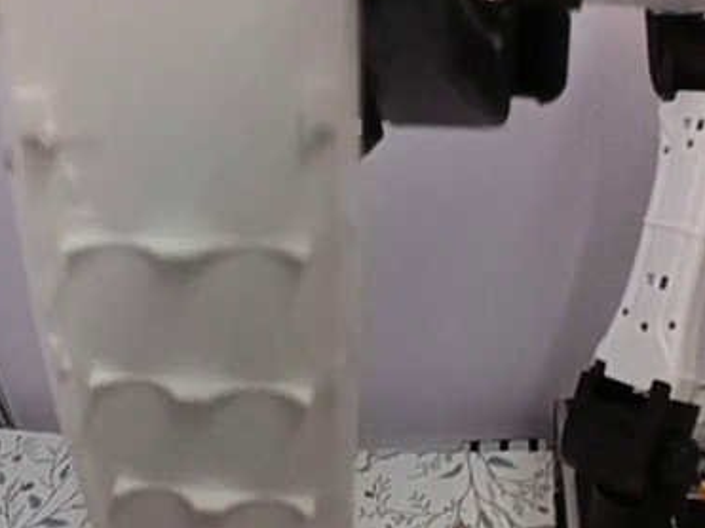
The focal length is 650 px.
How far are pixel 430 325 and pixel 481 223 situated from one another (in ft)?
0.38

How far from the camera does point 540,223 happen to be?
0.57m

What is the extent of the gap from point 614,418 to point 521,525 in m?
0.16

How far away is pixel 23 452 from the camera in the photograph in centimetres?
68.8

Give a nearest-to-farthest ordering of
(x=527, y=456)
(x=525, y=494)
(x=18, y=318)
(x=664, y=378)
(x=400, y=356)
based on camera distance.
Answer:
(x=664, y=378) < (x=525, y=494) < (x=527, y=456) < (x=400, y=356) < (x=18, y=318)

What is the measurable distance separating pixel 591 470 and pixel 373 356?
0.30m

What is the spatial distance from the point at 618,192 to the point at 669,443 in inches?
10.27

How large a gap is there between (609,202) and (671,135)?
0.18 metres

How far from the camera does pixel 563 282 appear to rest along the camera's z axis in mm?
588

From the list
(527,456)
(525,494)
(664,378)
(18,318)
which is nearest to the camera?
(664,378)

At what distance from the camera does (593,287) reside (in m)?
0.58

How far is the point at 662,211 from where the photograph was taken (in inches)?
14.92

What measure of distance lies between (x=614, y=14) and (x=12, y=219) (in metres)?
0.68

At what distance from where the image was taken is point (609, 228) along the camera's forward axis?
22.10 inches

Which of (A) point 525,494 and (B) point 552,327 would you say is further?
(B) point 552,327

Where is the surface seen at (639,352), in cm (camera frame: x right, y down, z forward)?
(17.8, 5.3, 37.2)

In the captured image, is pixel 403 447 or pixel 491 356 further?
pixel 403 447

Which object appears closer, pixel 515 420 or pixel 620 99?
pixel 620 99

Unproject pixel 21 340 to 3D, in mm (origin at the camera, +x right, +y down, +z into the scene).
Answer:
(-428, 99, 761)

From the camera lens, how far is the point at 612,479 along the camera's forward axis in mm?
370

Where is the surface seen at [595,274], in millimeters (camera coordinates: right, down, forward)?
(228, 9, 579)

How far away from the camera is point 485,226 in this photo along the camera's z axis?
1.918 feet

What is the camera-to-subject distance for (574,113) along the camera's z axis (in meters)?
0.53
